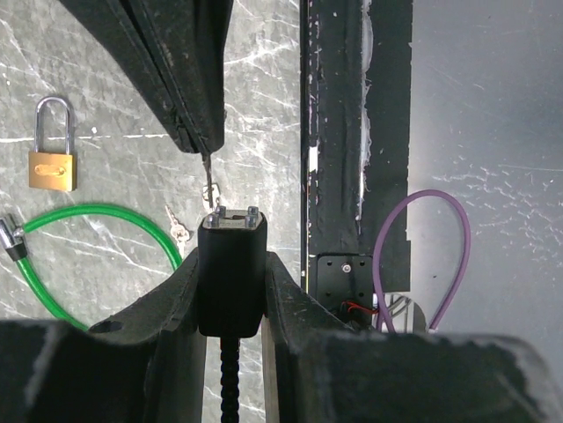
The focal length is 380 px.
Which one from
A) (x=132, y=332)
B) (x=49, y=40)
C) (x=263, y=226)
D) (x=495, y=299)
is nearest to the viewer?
(x=132, y=332)

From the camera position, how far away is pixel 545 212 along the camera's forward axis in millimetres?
475

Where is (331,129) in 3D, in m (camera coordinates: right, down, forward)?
(0.058, -0.098, 0.459)

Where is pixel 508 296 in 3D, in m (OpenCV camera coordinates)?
(0.281, 0.106, 0.489)

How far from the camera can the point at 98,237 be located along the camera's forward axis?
0.477 metres

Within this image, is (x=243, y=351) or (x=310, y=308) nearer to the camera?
(x=310, y=308)

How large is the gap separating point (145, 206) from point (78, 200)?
0.290 ft

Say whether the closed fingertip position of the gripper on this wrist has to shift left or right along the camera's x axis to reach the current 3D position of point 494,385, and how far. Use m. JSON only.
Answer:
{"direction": "right", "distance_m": 0.035}

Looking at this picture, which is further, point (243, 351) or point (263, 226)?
point (243, 351)

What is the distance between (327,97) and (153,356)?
0.429m

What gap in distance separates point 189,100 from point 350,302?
0.429 metres

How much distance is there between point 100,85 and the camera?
44.9cm

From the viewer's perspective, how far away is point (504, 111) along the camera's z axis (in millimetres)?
456

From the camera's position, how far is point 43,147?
45.9 cm

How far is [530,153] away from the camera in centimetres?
46.4

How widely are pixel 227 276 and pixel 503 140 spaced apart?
0.463 m

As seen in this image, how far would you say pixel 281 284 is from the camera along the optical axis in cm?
10.6

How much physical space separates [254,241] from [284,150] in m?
0.372

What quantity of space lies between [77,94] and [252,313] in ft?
1.499

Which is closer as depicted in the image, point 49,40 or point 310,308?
point 310,308

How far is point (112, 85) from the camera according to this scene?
0.449 meters

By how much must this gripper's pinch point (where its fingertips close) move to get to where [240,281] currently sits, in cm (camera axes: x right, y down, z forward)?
(0.6, 0.0, -4.7)

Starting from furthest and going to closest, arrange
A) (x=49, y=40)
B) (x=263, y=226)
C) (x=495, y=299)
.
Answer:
(x=495, y=299)
(x=49, y=40)
(x=263, y=226)

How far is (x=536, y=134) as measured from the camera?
46.1 cm

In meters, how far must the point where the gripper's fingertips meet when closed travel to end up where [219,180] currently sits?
0.330

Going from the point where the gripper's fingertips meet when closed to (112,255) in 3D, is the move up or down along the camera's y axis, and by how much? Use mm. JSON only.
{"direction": "down", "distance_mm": 38}

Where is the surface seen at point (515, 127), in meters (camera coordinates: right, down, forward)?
(0.271, -0.098, 0.459)
